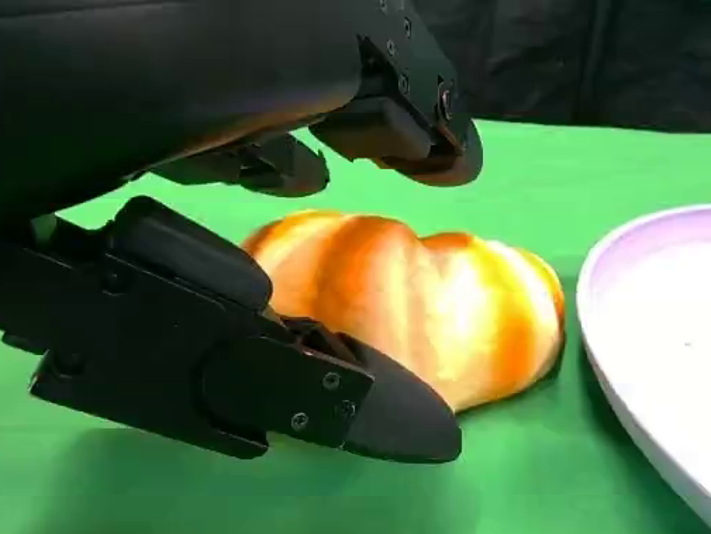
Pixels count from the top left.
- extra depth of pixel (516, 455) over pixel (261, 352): 2.1 in.
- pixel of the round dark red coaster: Not in frame.
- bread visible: Y.
